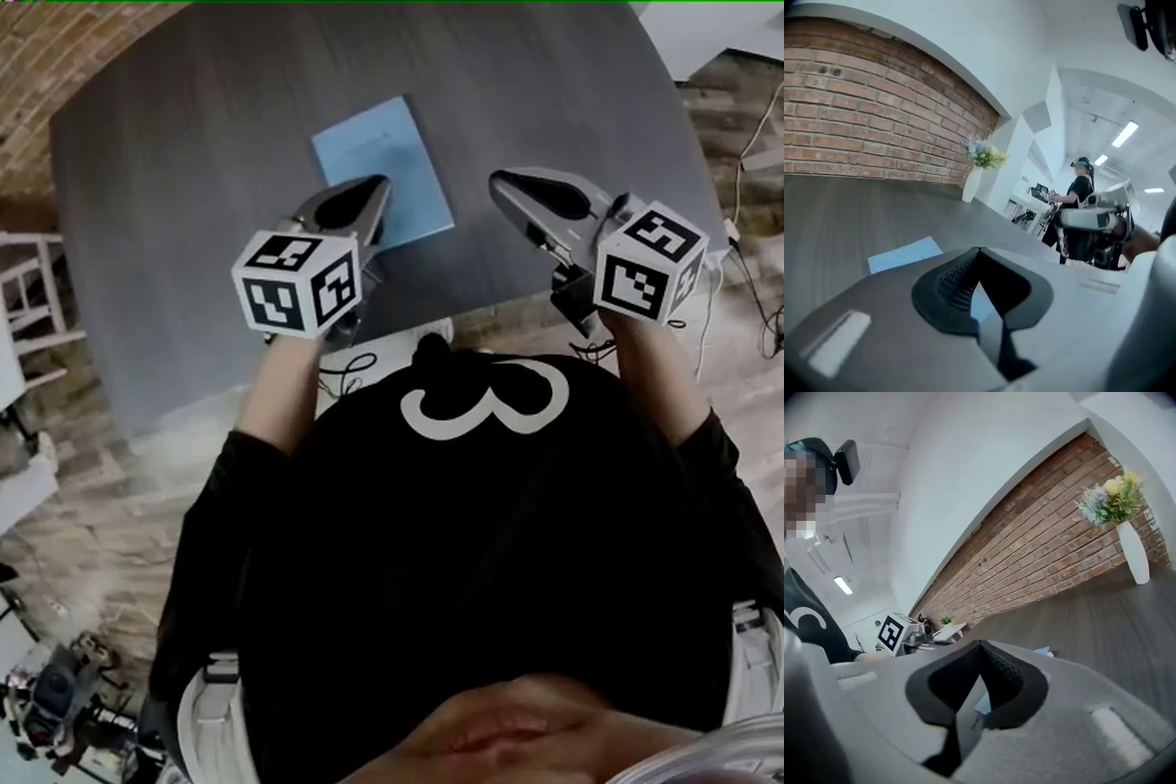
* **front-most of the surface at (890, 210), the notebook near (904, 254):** notebook near (904, 254)
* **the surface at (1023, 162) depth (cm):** 114.9
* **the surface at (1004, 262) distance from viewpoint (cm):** 7.8
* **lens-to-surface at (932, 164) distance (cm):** 67.3
